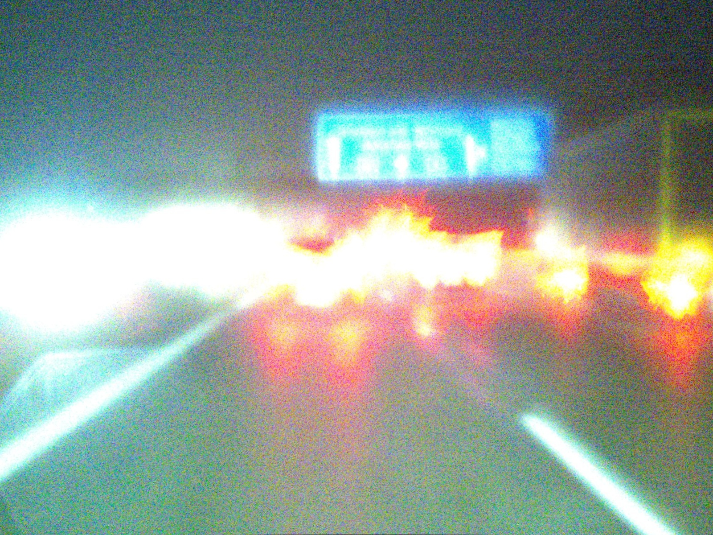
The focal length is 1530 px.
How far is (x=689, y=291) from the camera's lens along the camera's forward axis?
85.0 ft

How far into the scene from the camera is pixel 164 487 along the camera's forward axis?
9.47 m

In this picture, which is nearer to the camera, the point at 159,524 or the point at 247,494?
the point at 159,524

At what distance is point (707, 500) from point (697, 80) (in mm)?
17623

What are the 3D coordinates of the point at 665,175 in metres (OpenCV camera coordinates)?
(5.25, -1.55, 25.89)

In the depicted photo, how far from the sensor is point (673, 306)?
2571 cm

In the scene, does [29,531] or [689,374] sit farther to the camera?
[689,374]

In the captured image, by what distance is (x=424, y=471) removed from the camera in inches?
402

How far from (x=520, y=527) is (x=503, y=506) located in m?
0.45

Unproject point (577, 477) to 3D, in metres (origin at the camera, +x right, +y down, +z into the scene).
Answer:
(1.46, 1.38, 10.08)

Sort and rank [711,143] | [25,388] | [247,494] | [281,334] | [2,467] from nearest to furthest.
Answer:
[247,494]
[2,467]
[25,388]
[711,143]
[281,334]

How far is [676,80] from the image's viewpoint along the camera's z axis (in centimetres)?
2585

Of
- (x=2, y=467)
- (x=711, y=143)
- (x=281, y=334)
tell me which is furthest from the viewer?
(x=281, y=334)

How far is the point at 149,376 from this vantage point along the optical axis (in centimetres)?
1707

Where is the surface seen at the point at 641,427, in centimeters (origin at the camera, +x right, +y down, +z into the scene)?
(238, 132, 1275)

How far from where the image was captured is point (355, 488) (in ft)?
30.6

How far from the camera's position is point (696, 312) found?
25983mm

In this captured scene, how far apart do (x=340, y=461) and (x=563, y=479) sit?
5.14 feet

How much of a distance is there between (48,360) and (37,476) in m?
6.74

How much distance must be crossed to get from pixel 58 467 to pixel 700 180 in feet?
57.0

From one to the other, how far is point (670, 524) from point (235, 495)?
254 cm

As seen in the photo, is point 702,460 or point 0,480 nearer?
point 0,480

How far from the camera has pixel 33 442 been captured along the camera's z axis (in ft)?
37.9
